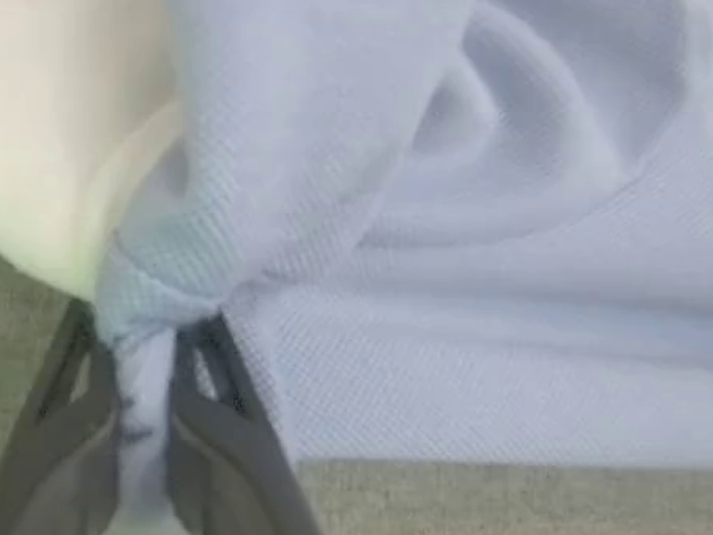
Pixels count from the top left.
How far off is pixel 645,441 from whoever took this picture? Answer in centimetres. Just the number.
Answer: 19.1
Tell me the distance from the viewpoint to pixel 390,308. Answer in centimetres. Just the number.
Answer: 15.6
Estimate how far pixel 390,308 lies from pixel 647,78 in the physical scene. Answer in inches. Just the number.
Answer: 3.0
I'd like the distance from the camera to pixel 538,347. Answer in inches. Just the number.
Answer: 7.0
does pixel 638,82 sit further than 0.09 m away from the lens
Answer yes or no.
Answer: yes
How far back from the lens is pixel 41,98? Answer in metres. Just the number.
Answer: 0.102
